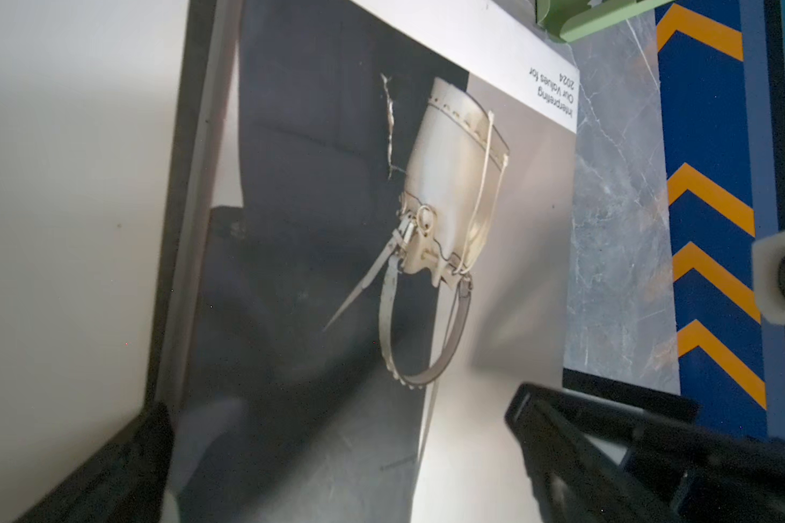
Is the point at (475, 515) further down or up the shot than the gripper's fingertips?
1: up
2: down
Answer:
2
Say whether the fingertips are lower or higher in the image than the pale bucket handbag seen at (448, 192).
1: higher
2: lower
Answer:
2
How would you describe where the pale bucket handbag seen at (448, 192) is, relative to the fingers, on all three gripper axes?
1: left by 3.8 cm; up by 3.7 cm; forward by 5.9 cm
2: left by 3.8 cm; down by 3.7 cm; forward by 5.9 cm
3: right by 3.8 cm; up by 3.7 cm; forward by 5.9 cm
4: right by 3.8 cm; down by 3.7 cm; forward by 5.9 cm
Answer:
3
